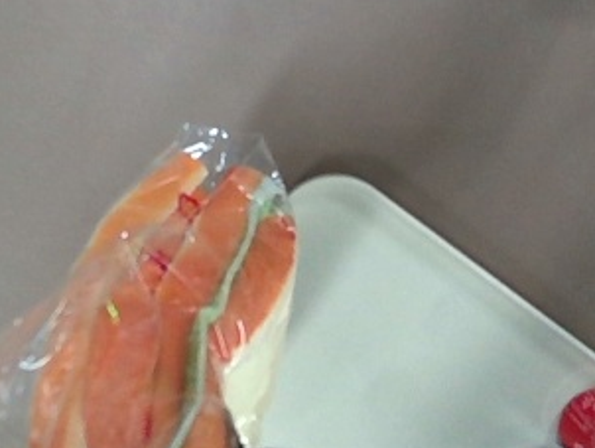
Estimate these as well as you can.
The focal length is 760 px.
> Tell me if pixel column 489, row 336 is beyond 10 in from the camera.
Yes
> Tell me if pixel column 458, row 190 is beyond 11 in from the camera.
Yes
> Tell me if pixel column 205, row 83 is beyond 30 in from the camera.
No
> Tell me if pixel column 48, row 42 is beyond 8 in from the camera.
Yes
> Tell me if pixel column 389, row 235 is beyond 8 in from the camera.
Yes
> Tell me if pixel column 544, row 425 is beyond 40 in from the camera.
No
